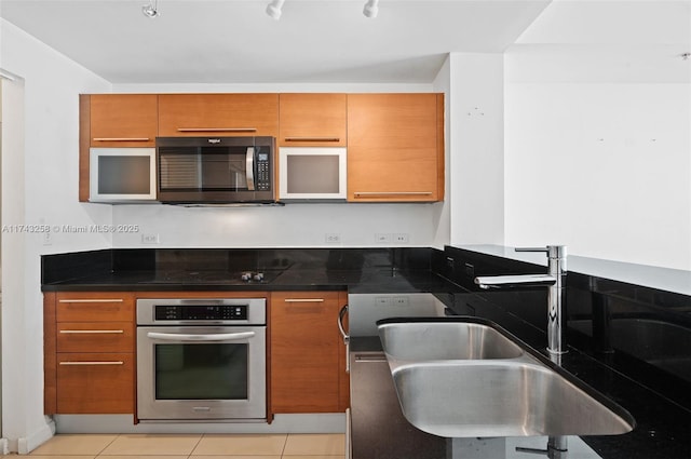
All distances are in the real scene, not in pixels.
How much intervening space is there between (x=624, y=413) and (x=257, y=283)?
1.90m

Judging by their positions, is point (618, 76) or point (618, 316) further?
point (618, 76)

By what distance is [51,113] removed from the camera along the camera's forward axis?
2371mm

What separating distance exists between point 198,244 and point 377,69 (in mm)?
1786

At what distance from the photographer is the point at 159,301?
2.29 meters

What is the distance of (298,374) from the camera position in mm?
2312

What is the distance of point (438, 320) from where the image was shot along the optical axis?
57.2 inches

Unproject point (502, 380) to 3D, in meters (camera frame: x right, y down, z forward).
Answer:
(0.40, 0.38, 1.01)

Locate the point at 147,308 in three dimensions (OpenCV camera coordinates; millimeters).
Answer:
(-1138, 453, 2289)

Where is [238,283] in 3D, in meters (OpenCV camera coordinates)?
(-0.63, 0.32, 2.33)

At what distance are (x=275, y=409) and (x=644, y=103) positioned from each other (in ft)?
10.9

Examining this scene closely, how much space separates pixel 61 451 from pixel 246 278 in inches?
53.1

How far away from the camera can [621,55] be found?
251cm

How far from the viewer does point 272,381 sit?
90.7 inches

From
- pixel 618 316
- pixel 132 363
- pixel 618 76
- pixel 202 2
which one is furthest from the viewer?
pixel 618 76

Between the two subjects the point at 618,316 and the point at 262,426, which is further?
the point at 262,426

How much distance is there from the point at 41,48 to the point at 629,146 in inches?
154

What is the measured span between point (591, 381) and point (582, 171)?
8.23 feet

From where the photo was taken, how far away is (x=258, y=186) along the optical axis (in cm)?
254

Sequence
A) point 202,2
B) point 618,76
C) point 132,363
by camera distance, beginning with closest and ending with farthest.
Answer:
point 202,2 < point 132,363 < point 618,76

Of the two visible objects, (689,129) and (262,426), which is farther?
(689,129)

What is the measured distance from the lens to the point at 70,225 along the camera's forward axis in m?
2.54

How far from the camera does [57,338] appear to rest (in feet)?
7.59
